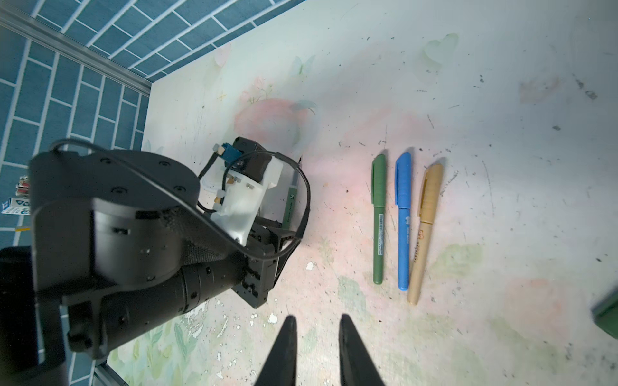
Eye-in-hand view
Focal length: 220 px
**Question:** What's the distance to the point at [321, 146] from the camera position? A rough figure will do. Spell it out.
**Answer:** Twelve inches

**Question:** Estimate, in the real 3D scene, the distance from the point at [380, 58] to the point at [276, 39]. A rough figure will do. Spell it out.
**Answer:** Eight inches

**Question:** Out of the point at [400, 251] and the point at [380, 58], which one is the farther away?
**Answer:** The point at [380, 58]

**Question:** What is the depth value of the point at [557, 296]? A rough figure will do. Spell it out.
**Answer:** Seven inches

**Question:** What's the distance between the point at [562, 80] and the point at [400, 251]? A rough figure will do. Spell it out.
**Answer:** Eight inches

